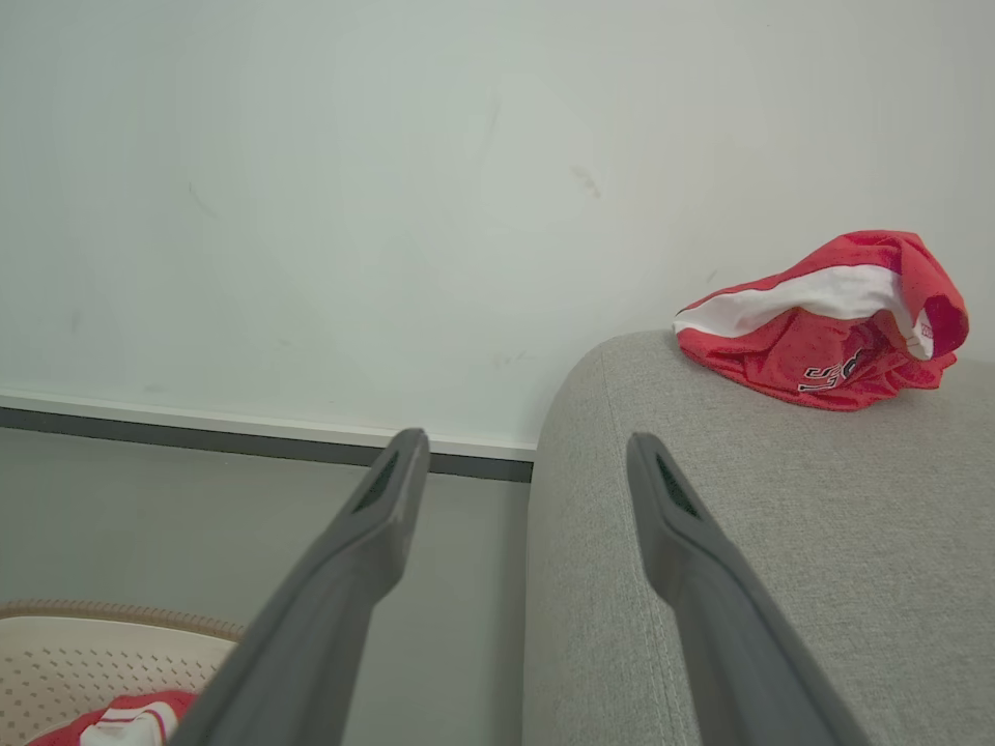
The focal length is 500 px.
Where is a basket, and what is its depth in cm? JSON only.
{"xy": [39, 659], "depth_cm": 39.1}
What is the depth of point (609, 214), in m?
0.55
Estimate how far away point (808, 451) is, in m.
0.31
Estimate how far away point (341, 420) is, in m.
0.71
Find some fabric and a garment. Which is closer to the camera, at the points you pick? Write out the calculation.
Fabric: at (841, 333), depth ≈ 30.7 cm
Garment: at (141, 718), depth ≈ 39.2 cm
Comparison: 30.7 < 39.2
Closer: fabric
